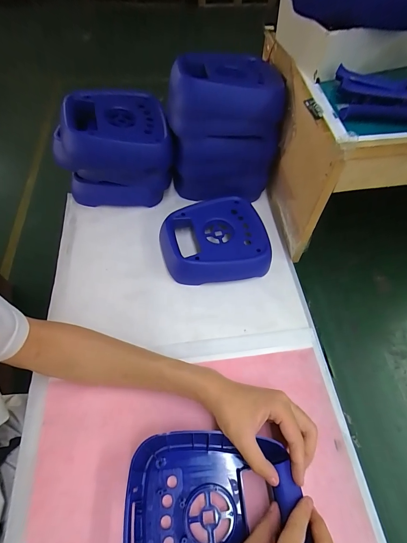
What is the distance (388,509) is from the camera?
11.01 inches

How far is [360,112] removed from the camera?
321mm

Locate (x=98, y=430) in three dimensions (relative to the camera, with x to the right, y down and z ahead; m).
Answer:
(-0.130, 0.197, 0.316)

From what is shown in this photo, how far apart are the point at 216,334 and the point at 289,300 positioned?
131mm

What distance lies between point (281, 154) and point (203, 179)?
0.141 meters

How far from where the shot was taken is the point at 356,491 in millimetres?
279

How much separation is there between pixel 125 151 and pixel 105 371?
33.6cm

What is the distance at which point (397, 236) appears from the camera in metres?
0.548

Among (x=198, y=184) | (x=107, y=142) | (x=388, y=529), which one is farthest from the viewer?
(x=198, y=184)

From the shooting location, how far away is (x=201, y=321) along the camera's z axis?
0.401 meters

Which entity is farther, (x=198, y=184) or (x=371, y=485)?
(x=198, y=184)

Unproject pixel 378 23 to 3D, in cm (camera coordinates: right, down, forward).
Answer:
(20.0, -28.0, 33.4)

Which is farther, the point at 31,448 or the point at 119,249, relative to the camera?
the point at 119,249

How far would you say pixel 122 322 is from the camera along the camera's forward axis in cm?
38.9

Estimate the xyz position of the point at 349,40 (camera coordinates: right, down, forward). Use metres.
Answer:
(0.176, -0.273, 0.349)

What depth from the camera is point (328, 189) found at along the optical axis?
0.345 m

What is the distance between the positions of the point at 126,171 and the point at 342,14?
0.346 m

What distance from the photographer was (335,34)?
0.340 meters

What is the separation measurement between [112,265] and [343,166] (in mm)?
363

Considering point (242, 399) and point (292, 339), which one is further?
point (292, 339)

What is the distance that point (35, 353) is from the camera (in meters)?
0.311

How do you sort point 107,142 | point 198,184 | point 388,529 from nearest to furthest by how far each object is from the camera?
point 388,529 < point 107,142 < point 198,184

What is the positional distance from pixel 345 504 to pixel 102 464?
0.929 ft
